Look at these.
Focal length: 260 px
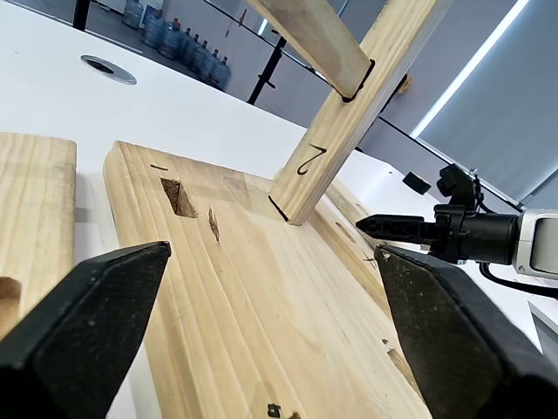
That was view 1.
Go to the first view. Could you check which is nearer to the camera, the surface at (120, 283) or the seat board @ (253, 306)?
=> surface at (120, 283)
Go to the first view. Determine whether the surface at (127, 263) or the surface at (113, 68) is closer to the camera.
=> surface at (127, 263)
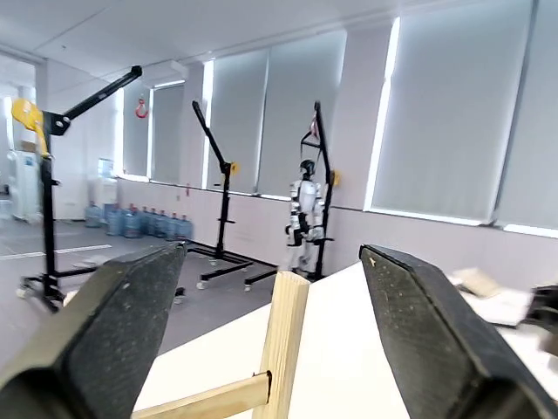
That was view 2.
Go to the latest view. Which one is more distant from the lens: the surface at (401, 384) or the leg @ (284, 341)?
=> leg @ (284, 341)
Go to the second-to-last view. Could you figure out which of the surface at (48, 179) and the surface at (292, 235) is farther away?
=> surface at (292, 235)
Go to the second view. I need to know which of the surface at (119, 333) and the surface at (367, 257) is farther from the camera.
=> surface at (367, 257)
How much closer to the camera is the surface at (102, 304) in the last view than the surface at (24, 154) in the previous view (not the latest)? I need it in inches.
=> 2.6
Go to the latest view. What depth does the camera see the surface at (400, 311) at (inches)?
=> 2.8
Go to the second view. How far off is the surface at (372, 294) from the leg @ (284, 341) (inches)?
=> 3.0
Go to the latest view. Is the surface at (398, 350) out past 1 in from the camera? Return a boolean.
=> true
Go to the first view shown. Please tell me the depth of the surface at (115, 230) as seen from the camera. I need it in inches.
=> 5.8
